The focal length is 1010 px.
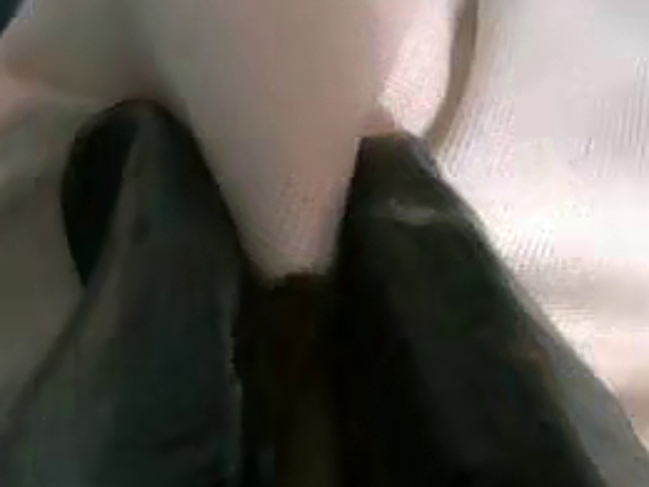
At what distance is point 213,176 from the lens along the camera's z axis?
0.241 ft

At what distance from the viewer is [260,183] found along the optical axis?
0.074 m

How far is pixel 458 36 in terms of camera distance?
0.333 ft

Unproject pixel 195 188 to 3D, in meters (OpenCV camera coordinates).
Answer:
(-0.009, -0.004, 0.071)

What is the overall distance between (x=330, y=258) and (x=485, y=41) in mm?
38

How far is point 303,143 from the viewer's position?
0.246 ft

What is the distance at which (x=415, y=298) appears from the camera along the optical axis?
67 mm

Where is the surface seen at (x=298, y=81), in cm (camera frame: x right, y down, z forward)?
(-0.2, -1.2, 7.7)

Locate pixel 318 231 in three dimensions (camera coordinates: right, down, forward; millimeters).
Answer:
(-1, -1, 73)

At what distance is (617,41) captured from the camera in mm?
100

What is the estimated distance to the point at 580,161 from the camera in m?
0.101

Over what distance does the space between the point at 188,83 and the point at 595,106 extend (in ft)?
0.141

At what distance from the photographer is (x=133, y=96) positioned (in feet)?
0.270

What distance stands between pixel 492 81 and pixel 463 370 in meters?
0.044

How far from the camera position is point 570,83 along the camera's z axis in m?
0.100
